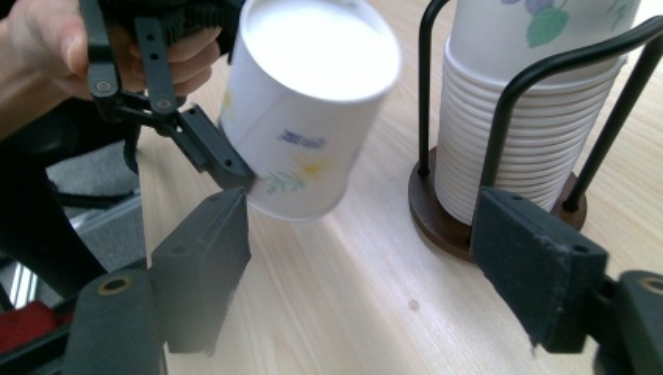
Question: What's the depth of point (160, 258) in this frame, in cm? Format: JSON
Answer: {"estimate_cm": 6}

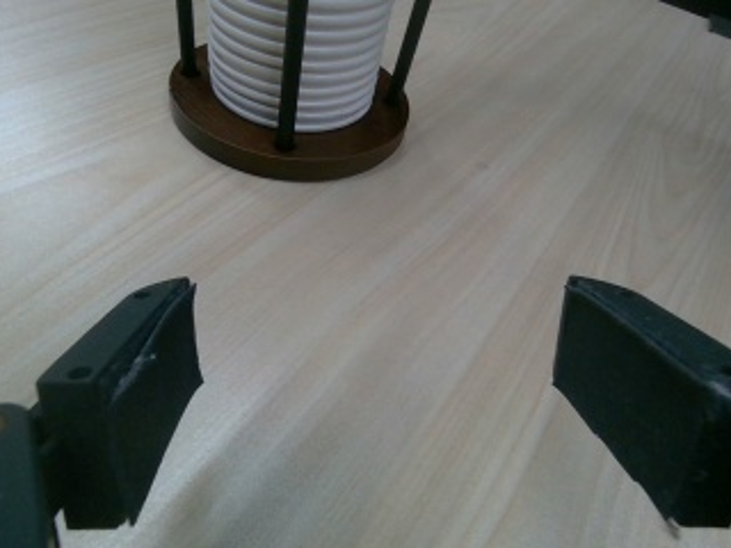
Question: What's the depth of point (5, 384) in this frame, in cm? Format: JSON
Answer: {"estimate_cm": 12}

